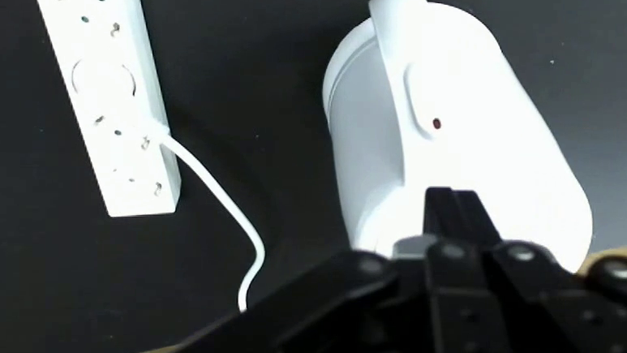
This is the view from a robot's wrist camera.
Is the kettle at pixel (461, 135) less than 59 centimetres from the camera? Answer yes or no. Yes
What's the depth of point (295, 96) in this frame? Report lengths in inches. About 17.3 inches from the camera.
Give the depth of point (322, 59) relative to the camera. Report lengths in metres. About 0.424 metres from the camera.
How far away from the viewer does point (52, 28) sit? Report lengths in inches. 14.4 inches, roughly.
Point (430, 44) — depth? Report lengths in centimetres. It's about 27.0 centimetres away.
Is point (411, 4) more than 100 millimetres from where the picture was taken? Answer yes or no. Yes
